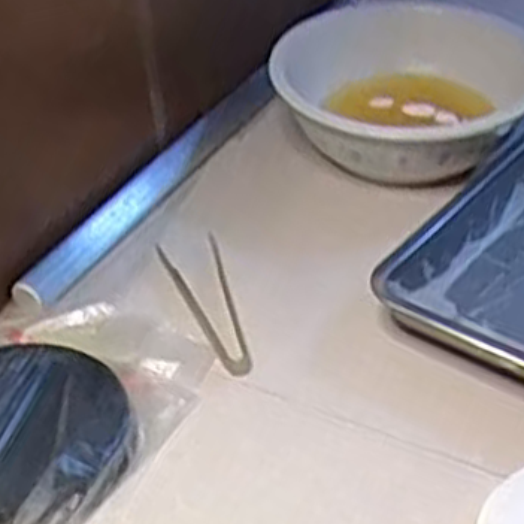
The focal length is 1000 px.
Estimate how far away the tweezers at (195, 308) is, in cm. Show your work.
Edges: (155, 245), (248, 374)
Real span across the line of sight: about 13.3 cm
Apparent span = sqrt((248 - 155)^2 + (374 - 245)^2) = 159 px
Depth = focal length * real span / apparent span = 1000 * 13.3 / 159 = 83.6 cm
